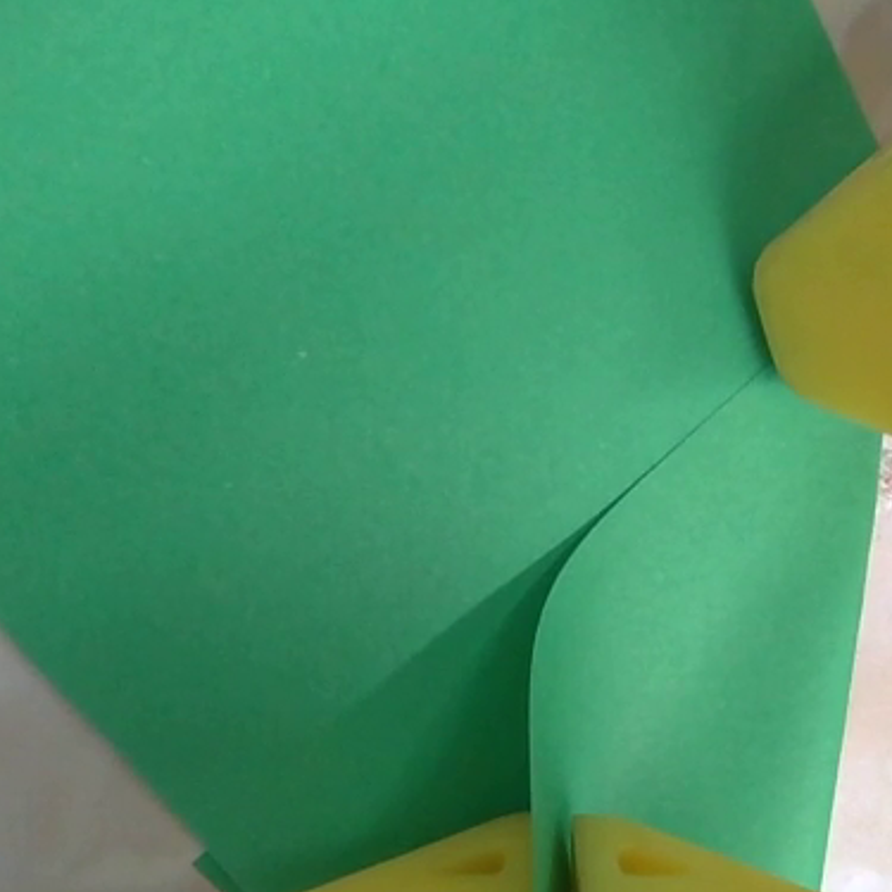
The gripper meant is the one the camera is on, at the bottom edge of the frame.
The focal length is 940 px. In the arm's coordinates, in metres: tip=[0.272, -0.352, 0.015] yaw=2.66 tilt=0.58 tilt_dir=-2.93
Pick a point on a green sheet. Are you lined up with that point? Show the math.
Green sheet: pixel (272, 284)
Spot straight below the gripper: (559, 854)
Gap right in the picture: about -0.026 m
Gap up in the picture: about 0.055 m
Picture right, in the arm's axes = (cos(yaw), sin(yaw)) = (cos(2.66), sin(2.66)) = (-0.886, 0.463)
Picture up, in the arm's axes = (-sin(yaw), cos(yaw)) = (-0.463, -0.886)
Move = gap right * picture right + gap up * picture up = -0.026 * (-0.886, 0.463) + 0.055 * (-0.463, -0.886) = (-0.002, -0.061) m
New position = tip + move = (0.272, -0.352) + (-0.002, -0.061) = (0.270, -0.413) m
Length of the move = sqrt((-0.002)^2 + (-0.061)^2) = 0.061 m
Lined up (within 0.02 m)? 0.061 >= 0.02, so no
